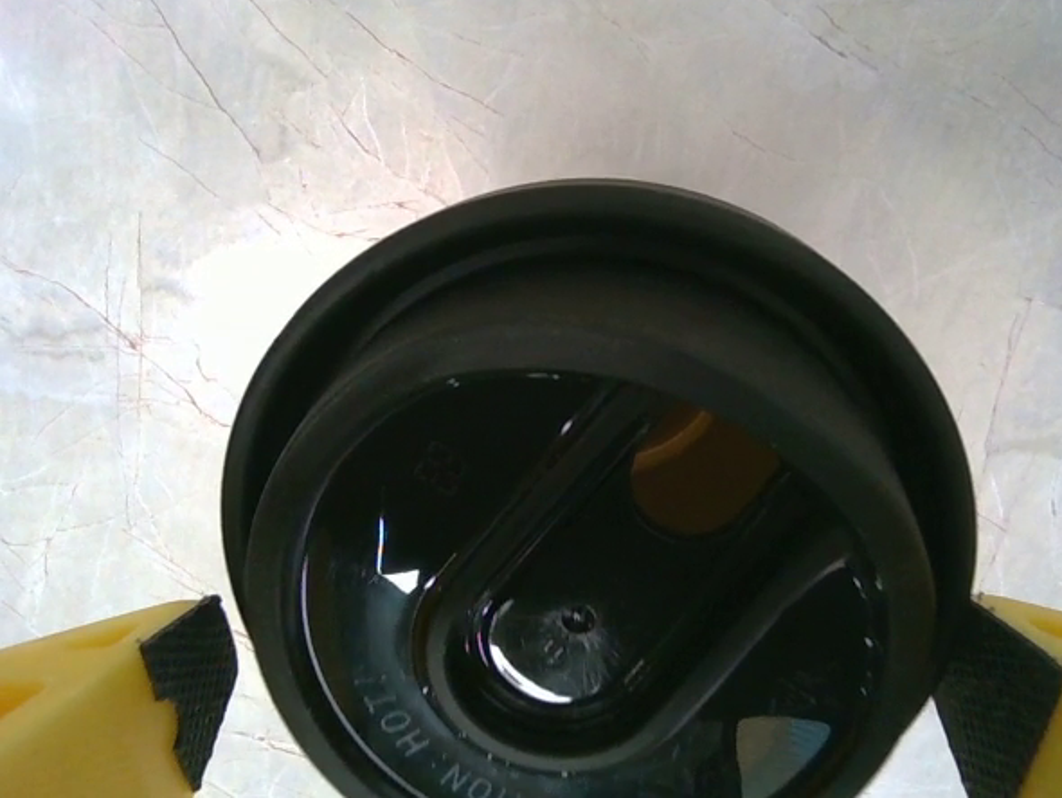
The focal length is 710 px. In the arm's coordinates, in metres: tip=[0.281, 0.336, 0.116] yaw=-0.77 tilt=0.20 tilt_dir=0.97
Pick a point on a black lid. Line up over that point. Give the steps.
Black lid: pixel (594, 530)
Spot straight below the gripper: (578, 634)
Error right in the image ~ 0.002 m
Error up in the image ~ 0.021 m
Image right, in the arm's axes = (cos(yaw), sin(yaw)) = (cos(-0.77), sin(-0.77)) = (0.718, -0.696)
Image up, in the arm's axes = (-sin(yaw), cos(yaw)) = (0.696, 0.718)
Move = error right * image right + error up * image up = 0.002 * (0.718, -0.696) + 0.021 * (0.696, 0.718) = (0.016, 0.014) m
New position = tip + move = (0.281, 0.336) + (0.016, 0.014) = (0.297, 0.350) m
Length of the move = sqrt(0.016**2 + 0.014**2) = 0.021 m
Already lined up (within 0.02 m)? 0.021 >= 0.02, so no
